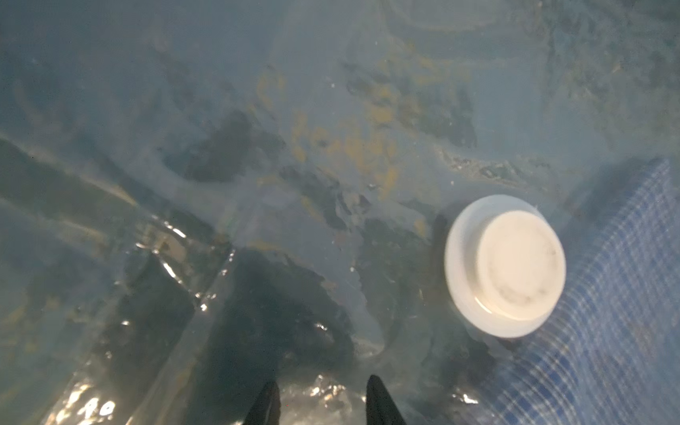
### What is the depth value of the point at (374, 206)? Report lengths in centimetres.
10.6 centimetres from the camera.

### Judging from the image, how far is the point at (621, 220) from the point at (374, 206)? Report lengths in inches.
Estimated: 5.7 inches.

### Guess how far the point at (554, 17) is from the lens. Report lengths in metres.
I'd estimate 0.142 metres.

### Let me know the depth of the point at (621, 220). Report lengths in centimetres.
I'd estimate 15.2 centimetres.

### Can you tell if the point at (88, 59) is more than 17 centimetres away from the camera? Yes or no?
no

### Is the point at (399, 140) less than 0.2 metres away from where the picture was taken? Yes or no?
yes

